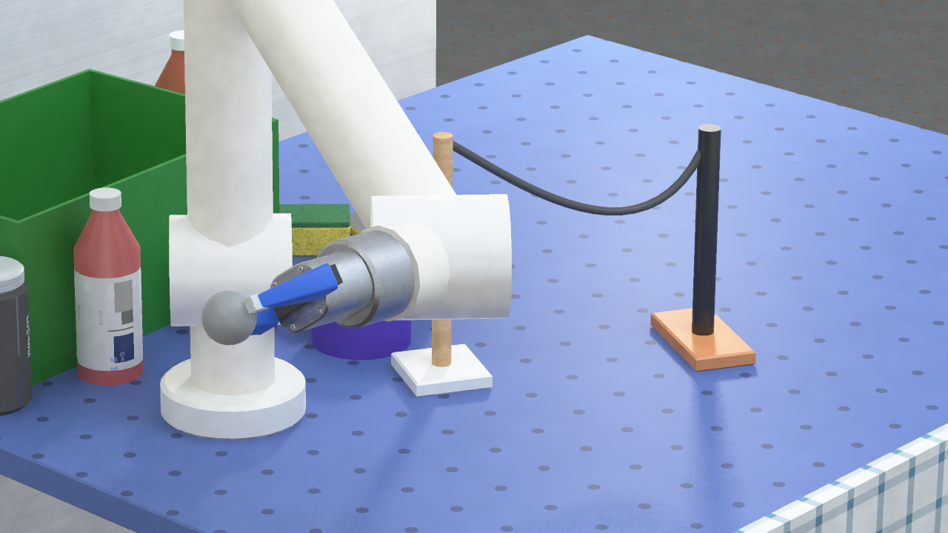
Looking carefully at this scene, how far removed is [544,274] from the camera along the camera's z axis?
3.862m

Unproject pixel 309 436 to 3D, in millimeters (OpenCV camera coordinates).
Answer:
(-153, 158, 3474)

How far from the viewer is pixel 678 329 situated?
12.091 ft

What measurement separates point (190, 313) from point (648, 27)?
3.415 metres

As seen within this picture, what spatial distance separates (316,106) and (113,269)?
431 millimetres

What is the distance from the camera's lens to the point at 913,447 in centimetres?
319.6

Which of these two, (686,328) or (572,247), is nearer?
(686,328)

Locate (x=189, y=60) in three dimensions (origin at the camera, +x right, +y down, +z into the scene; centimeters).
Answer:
(-25.9, -18.8, 340.0)

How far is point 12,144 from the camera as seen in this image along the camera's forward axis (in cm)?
386.0

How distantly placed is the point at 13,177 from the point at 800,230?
0.836m

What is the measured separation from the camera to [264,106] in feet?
11.193

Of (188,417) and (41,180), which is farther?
(41,180)

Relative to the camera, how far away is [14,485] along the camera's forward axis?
14.551 feet

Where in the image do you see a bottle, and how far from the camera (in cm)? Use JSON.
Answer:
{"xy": [108, 295], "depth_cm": 354.8}

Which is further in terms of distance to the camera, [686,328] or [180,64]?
[180,64]

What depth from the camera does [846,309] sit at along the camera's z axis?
378.0 centimetres

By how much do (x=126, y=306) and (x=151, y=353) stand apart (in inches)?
4.28

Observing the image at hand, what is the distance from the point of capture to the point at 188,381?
11.493 ft
